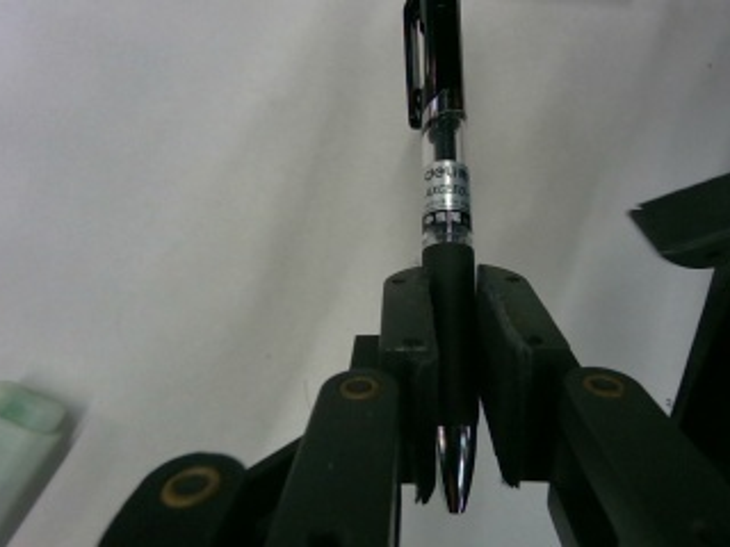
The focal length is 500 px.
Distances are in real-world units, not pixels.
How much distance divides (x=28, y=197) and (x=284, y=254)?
8.4 centimetres

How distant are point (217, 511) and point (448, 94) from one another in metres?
0.089

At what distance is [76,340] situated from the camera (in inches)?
6.48

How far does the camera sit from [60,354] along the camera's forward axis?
163 millimetres

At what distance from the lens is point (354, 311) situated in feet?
0.575

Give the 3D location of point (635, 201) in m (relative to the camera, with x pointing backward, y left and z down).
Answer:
(-0.196, -0.112, -0.030)

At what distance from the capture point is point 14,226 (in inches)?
6.68

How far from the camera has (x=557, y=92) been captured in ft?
0.665

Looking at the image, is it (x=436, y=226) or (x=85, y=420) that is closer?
(x=436, y=226)

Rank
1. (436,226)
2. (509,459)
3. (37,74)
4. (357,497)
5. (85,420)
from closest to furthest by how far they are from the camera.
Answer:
(357,497) < (509,459) < (436,226) < (85,420) < (37,74)

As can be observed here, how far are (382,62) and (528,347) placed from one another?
15.8 centimetres

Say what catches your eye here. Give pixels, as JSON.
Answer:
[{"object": "clear barrel", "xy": [445, 181]}]

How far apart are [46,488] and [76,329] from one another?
0.156ft

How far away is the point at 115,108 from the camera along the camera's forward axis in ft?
0.594

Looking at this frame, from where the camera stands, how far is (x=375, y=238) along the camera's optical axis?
7.14 inches

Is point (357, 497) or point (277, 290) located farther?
point (277, 290)

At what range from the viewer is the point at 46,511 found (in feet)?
0.505

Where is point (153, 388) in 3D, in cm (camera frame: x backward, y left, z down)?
(-16.4, 6.7, 3.7)
